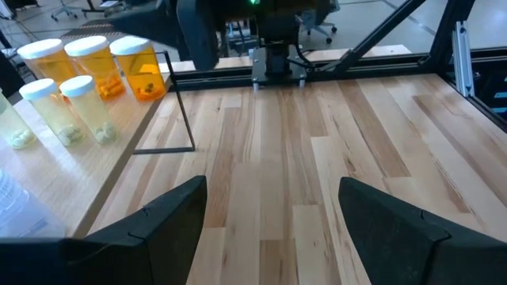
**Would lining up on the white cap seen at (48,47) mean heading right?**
no

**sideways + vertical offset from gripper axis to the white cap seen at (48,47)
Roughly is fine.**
The in-plane displacement from the gripper axis to the white cap seen at (48,47) amounts to 25 centimeters to the left and 6 centimeters up.

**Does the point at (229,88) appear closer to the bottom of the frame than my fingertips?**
No.

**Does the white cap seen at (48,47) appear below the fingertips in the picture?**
No.

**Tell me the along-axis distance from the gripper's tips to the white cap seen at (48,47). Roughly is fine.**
The white cap seen at (48,47) is 21 centimeters ahead.

